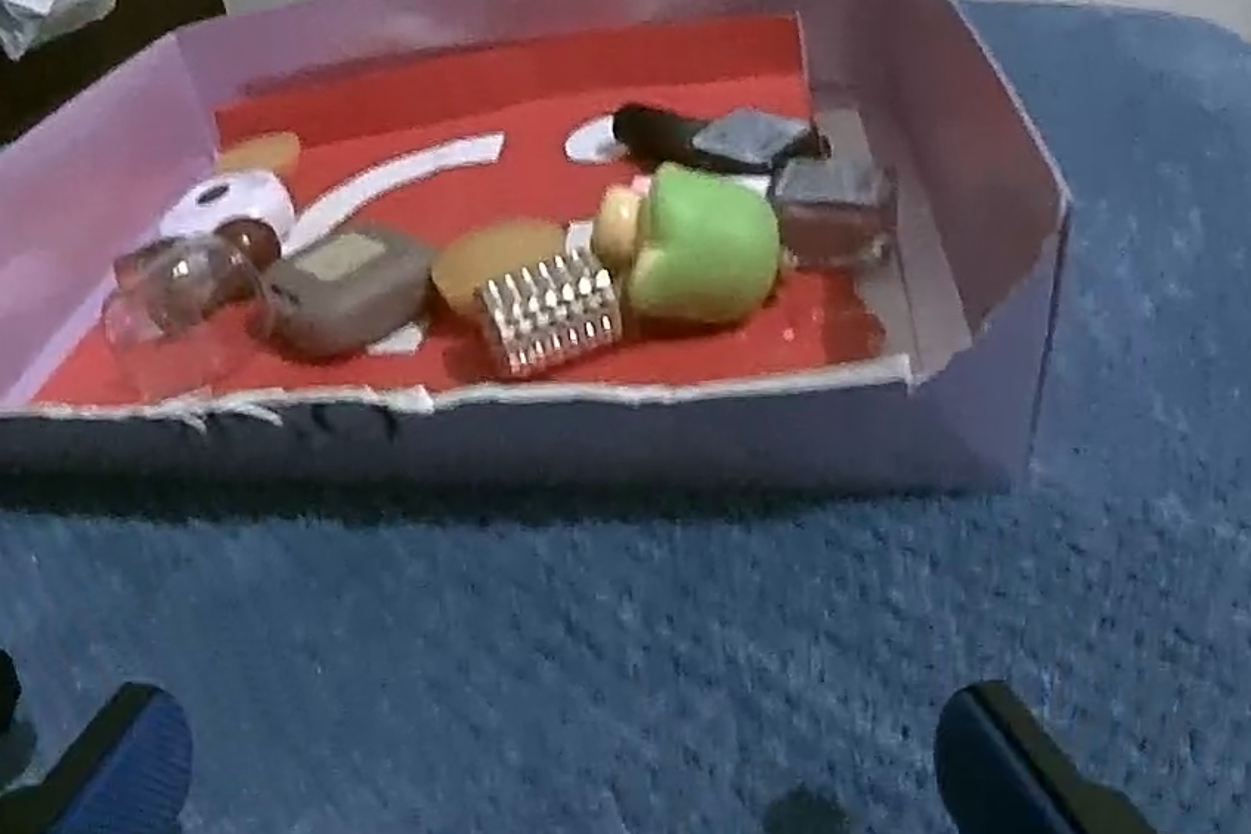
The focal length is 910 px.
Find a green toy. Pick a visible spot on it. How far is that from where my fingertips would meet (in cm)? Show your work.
Where the fingertips would meet: pixel (566, 681), depth ≈ 12.9 cm
Green toy: pixel (691, 250), depth ≈ 21.0 cm
Ahead = object depth - fingertip depth = 21.0 - 12.9 = 8.1 cm
Right of the fingertips ≈ 3.0 cm
Down from the fingertips ≈ -7.9 cm
Straight-line distance = √(ahead² + right² + down²) = √(8.1² + 3.0² + (-7.9)²) = 11.7 cm
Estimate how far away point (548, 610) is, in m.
0.175
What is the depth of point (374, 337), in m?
0.244
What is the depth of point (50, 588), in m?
0.202
